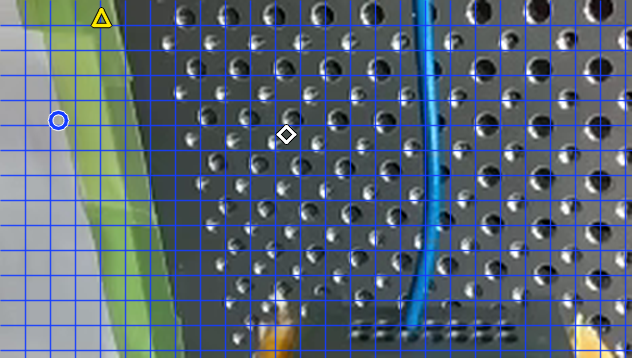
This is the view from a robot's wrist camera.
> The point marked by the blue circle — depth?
391 mm.
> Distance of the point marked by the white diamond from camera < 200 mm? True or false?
False.
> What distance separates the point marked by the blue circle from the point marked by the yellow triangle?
61 mm.
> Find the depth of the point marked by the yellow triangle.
354 mm.
